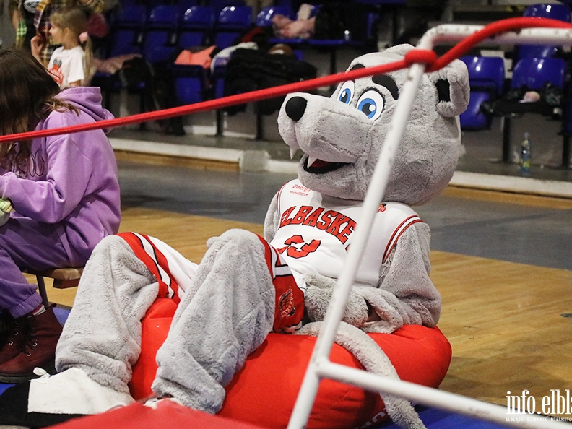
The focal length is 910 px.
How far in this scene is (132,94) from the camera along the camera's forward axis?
376 inches

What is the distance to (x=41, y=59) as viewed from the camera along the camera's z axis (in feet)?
16.6

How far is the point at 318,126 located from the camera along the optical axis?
214 cm

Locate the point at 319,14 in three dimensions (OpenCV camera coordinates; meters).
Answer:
(0.28, -1.66, 7.52)

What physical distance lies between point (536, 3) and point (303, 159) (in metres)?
5.24

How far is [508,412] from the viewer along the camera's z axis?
1098mm

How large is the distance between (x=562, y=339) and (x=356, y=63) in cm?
112

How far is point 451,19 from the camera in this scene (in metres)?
7.62

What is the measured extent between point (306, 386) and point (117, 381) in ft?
2.85

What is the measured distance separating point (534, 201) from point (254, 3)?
422 cm

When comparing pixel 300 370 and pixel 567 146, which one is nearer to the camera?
pixel 300 370

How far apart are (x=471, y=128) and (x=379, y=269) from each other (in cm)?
441

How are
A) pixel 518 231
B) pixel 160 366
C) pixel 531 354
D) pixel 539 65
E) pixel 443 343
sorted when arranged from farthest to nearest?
pixel 539 65 > pixel 518 231 > pixel 531 354 > pixel 443 343 > pixel 160 366

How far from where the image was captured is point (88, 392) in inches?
76.1

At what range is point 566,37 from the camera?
1.23 m

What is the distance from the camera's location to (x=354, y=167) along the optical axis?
225 centimetres

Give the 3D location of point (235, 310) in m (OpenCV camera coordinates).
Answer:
(-0.11, 0.20, 1.91)

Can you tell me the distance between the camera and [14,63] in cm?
250

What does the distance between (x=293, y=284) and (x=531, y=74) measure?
471cm

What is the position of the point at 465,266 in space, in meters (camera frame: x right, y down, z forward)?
(0.77, 0.22, 3.90)

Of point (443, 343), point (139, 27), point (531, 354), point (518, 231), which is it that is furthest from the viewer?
point (139, 27)

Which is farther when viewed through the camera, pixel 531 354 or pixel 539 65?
pixel 539 65

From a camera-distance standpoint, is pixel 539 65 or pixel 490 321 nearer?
pixel 490 321
